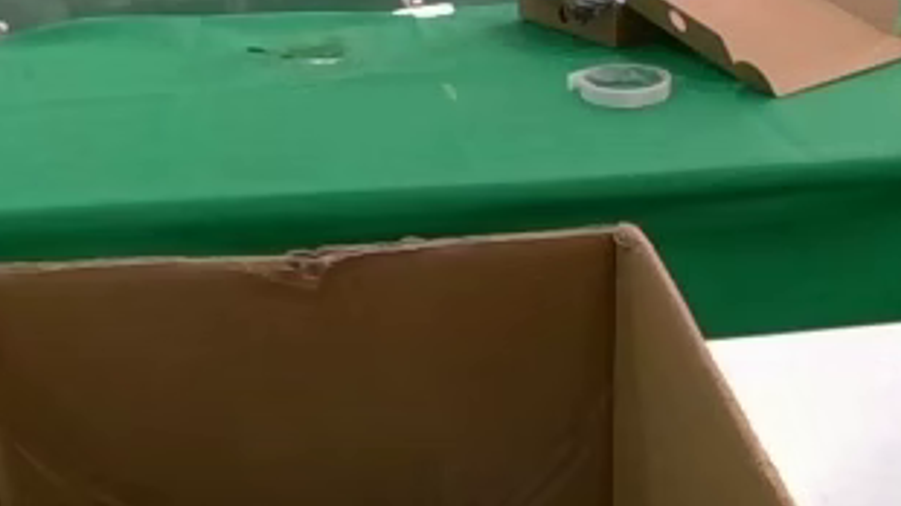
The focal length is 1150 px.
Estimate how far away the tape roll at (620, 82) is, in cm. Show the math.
Actual size ≈ 9.5 cm
Opposite edges: (568, 85), (669, 85)
Apparent size = 669 - 568 = 101 px
Depth = focal length * actual size / apparent size = 1150 * 9.5 / 101 = 108.2 cm
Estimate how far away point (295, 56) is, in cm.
123.7
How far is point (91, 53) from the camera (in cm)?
128.0
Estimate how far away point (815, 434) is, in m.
0.526
